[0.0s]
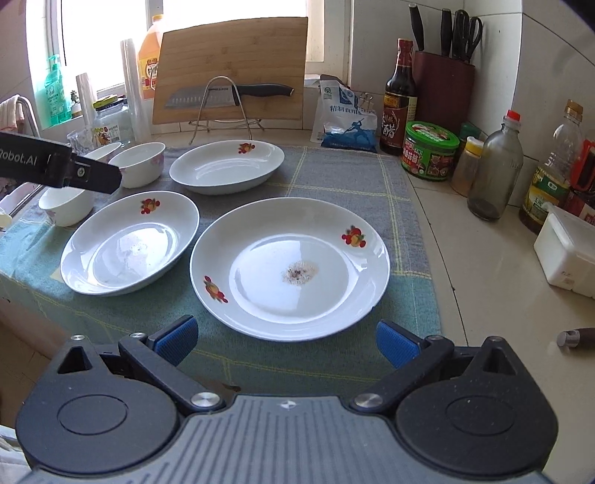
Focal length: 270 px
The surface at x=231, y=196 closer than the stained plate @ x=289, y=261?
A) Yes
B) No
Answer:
B
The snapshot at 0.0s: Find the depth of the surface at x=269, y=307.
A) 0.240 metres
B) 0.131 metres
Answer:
A
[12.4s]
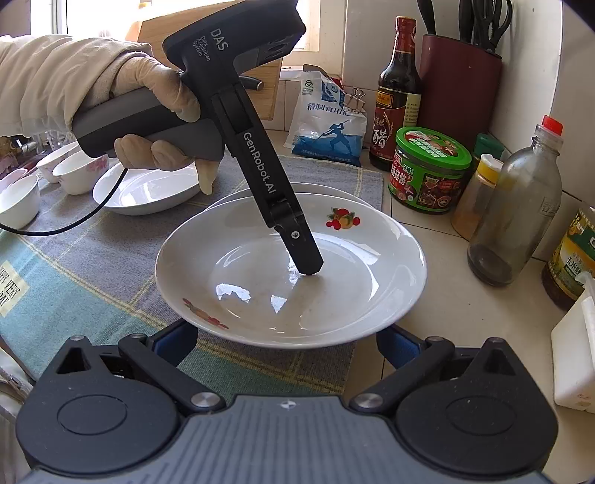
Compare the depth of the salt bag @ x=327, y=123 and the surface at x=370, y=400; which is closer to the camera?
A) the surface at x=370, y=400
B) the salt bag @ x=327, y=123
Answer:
A
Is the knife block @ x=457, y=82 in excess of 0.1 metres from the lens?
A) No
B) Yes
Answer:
B
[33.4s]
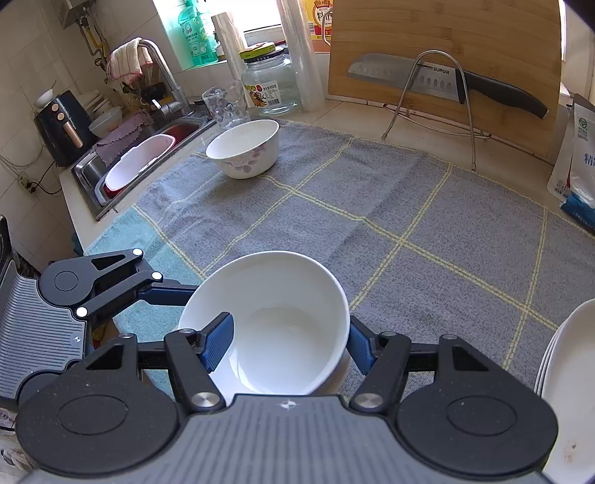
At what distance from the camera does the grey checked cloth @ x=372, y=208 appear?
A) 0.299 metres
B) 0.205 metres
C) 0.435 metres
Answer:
A
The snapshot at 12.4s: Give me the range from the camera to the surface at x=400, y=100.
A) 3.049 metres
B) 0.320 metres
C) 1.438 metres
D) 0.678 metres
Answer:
B
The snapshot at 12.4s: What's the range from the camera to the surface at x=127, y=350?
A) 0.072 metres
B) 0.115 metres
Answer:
A
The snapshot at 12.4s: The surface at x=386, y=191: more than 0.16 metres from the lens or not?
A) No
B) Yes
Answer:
B
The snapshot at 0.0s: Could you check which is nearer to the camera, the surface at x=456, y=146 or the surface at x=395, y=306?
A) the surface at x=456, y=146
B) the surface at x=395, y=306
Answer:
B
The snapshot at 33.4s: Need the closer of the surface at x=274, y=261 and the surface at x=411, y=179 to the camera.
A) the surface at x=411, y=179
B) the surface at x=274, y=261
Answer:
B
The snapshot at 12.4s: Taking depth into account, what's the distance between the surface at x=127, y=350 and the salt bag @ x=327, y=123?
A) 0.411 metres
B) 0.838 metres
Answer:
A
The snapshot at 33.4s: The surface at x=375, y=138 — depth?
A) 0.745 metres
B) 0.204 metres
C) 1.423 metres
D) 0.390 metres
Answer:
D
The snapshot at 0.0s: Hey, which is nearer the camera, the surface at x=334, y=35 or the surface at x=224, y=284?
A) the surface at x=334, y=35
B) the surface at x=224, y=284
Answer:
B
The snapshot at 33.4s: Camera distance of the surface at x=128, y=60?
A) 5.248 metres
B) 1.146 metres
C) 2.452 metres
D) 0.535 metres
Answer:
D
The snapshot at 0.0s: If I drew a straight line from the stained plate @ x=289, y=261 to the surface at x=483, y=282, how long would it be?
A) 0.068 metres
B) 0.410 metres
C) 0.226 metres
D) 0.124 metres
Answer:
C
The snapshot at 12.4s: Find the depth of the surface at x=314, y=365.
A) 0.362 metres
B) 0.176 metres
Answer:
B
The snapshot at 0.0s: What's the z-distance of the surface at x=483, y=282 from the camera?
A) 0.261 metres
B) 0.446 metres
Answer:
A
